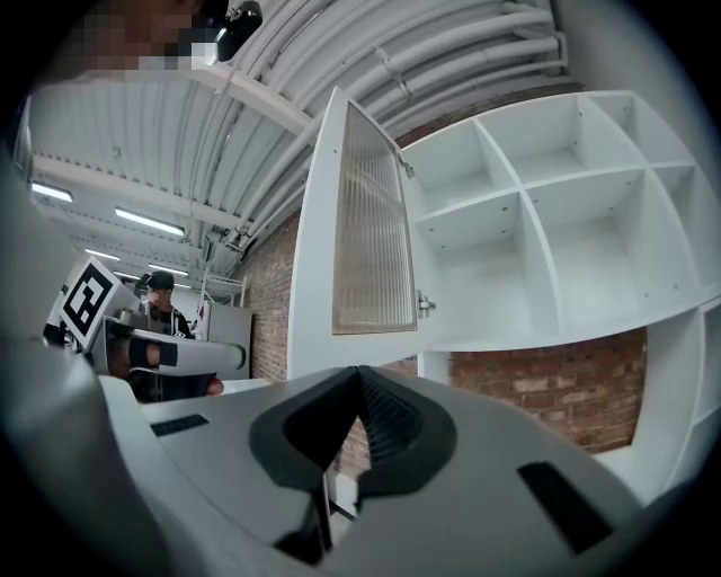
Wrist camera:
> Please compute the straight-line distance between point (239,165) and the hinge at (425,302). A rough figure will do.
Just about 87 inches.
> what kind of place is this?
It's an indoor room with exposed ceiling pipes and a brick wall.
> What's the distance to the hinge at (425,302) from the camera position? A rough figure will do.
Approximately 14 inches.
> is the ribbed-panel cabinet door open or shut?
wide open
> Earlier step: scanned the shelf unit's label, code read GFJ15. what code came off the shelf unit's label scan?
The label scan read GFJ15.
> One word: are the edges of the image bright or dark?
Dark
